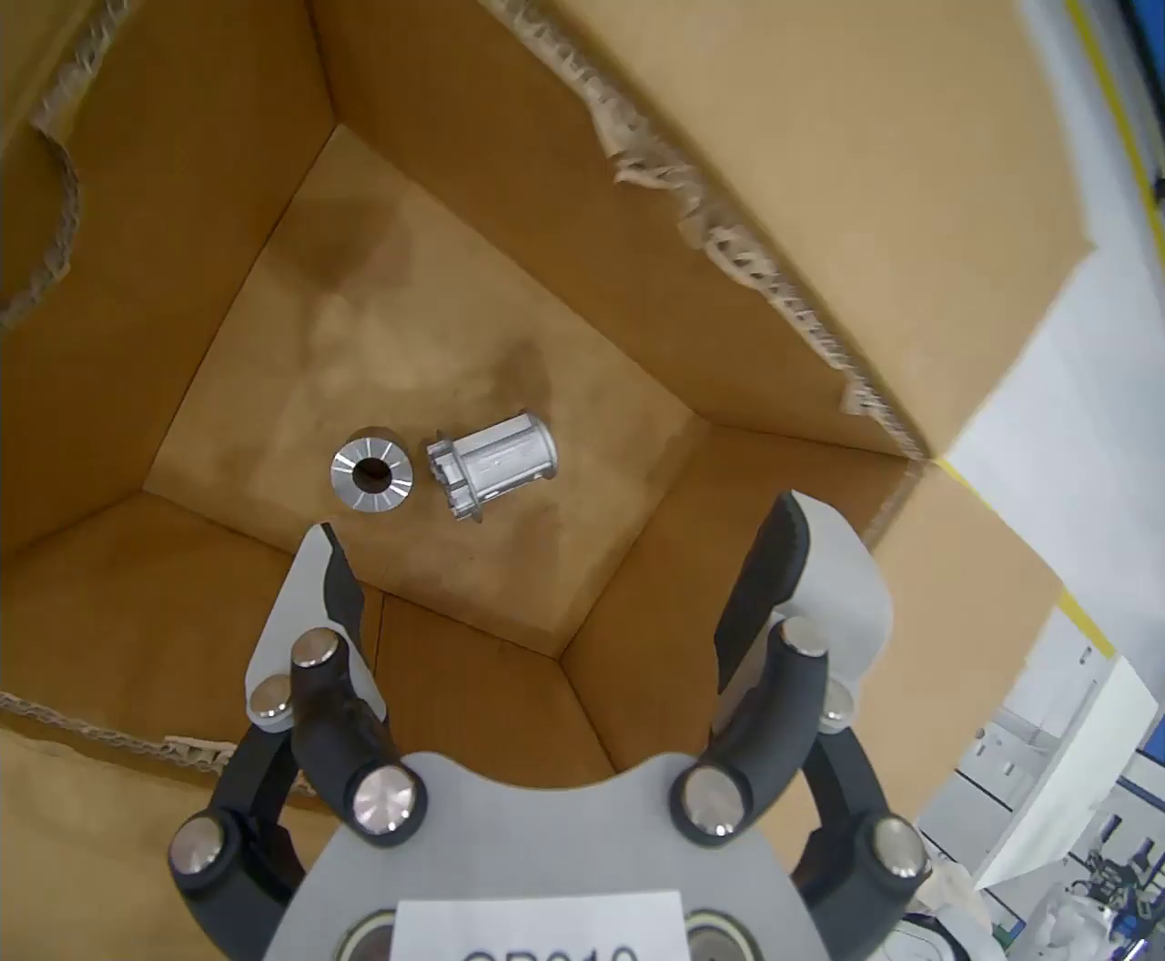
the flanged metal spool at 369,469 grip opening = 3.9 cm
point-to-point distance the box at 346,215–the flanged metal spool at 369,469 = 14.2 cm
